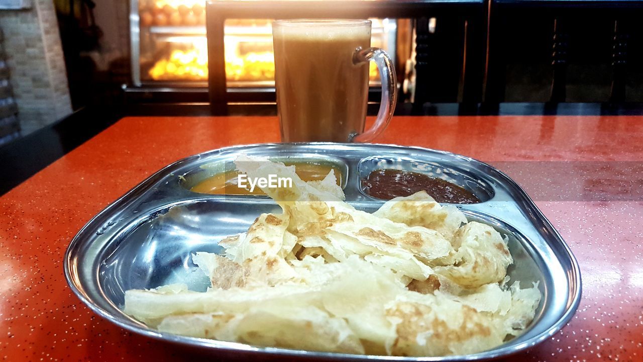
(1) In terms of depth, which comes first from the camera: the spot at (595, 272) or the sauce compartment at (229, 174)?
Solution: The spot at (595, 272) is nearer.
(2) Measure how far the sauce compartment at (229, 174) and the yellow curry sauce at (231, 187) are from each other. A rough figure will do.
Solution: Close to 17mm.
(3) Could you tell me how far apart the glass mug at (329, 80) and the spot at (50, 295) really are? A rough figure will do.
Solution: Straight line: 278mm.
